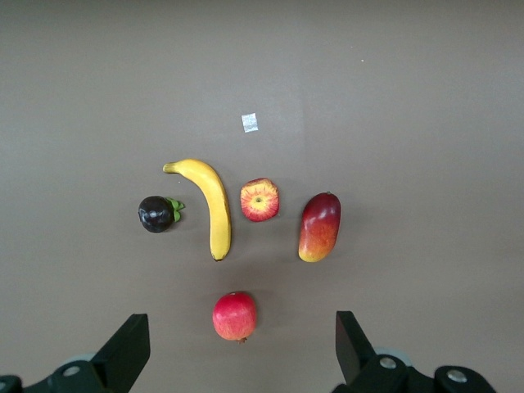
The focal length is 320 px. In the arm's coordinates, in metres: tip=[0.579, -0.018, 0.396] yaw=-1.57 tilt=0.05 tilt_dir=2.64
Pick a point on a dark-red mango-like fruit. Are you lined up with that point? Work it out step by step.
Dark-red mango-like fruit: at (321, 214)
Spot straight below the gripper: (263, 210)
Error right in the image ≈ 0.092 m
Error up in the image ≈ -0.010 m
Image right, in the arm's axes = (cos(yaw), sin(yaw)) = (cos(-1.57), sin(-1.57)) = (0.001, -1.000)
Image up, in the arm's axes = (-sin(yaw), cos(yaw)) = (1.000, 0.001)
Move = error right × image right + error up × image up = 0.092 × (0.001, -1.000) + (-0.010) × (1.000, 0.001) = (-0.010, -0.092) m
New position = tip + move = (0.579, -0.018) + (-0.010, -0.092) = (0.569, -0.110) m
Length of the move = √((-0.010)² + (-0.092)²) = 0.093 m
Lined up (within 0.02 m)? 0.093 ≥ 0.02, so no
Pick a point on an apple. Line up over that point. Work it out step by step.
Apple: at (259, 192)
Spot straight below the gripper: (263, 210)
Error right in the image ≈ -0.007 m
Error up in the image ≈ 0.028 m
Image right, in the arm's axes = (cos(yaw), sin(yaw)) = (cos(-1.57), sin(-1.57)) = (0.001, -1.000)
Image up, in the arm's axes = (-sin(yaw), cos(yaw)) = (1.000, 0.001)
Move = error right × image right + error up × image up = -0.007 × (0.001, -1.000) + 0.028 × (1.000, 0.001) = (0.028, 0.007) m
New position = tip + move = (0.579, -0.018) + (0.028, 0.007) = (0.607, -0.011) m
Length of the move = √(0.028² + 0.007²) = 0.029 m
Lined up before the move (within 0.02 m)? 0.029 ≥ 0.02, so no
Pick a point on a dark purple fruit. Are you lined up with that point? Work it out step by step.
Dark purple fruit: at (159, 212)
Spot straight below the gripper: (263, 210)
Error right in the image ≈ -0.171 m
Error up in the image ≈ -0.002 m
Image right, in the arm's axes = (cos(yaw), sin(yaw)) = (cos(-1.57), sin(-1.57)) = (0.001, -1.000)
Image up, in the arm's axes = (-sin(yaw), cos(yaw)) = (1.000, 0.001)
Move = error right × image right + error up × image up = -0.171 × (0.001, -1.000) + (-0.002) × (1.000, 0.001) = (-0.002, 0.171) m
New position = tip + move = (0.579, -0.018) + (-0.002, 0.171) = (0.577, 0.153) m
Length of the move = √((-0.002)² + 0.171²) = 0.171 m
Lined up (within 0.02 m)? 0.171 ≥ 0.02, so no
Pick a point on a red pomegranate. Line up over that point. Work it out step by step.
Red pomegranate: at (235, 309)
Spot straight below the gripper: (263, 210)
Error right in the image ≈ -0.052 m
Error up in the image ≈ -0.168 m
Image right, in the arm's axes = (cos(yaw), sin(yaw)) = (cos(-1.57), sin(-1.57)) = (0.001, -1.000)
Image up, in the arm's axes = (-sin(yaw), cos(yaw)) = (1.000, 0.001)
Move = error right × image right + error up × image up = -0.052 × (0.001, -1.000) + (-0.168) × (1.000, 0.001) = (-0.168, 0.052) m
New position = tip + move = (0.579, -0.018) + (-0.168, 0.052) = (0.411, 0.034) m
Length of the move = √((-0.168)² + 0.052²) = 0.176 m
Lined up before the move (within 0.02 m)? 0.176 ≥ 0.02, so no
